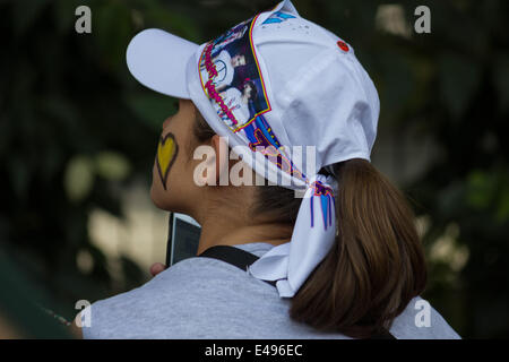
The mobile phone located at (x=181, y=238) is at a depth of 113.6 cm.
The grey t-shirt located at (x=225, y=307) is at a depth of 89.8 cm.
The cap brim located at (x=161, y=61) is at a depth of 111.3 cm.
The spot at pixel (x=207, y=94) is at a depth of 102.6 cm.
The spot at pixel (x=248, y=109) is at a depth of 98.5 cm.
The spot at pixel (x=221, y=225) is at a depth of 102.7 cm.
